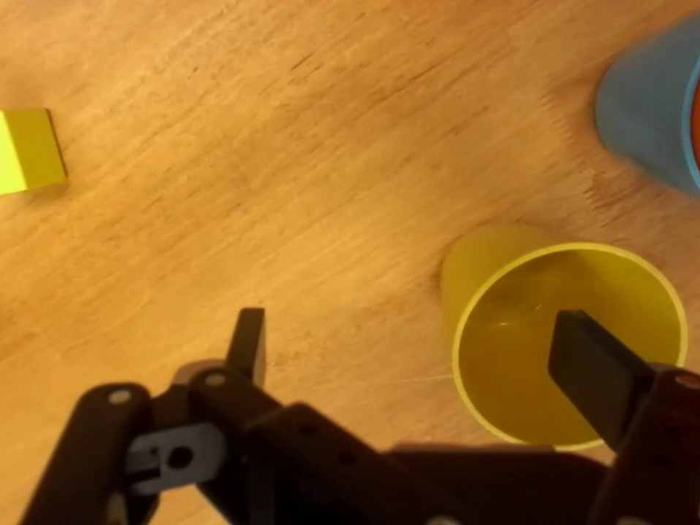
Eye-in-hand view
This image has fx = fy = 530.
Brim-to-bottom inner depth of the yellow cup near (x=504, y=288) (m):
0.083
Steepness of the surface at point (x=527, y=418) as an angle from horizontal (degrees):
79
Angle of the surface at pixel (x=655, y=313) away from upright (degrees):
10
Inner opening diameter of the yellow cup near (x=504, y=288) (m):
0.071
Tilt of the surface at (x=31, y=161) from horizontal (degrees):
80
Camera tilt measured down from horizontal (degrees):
73
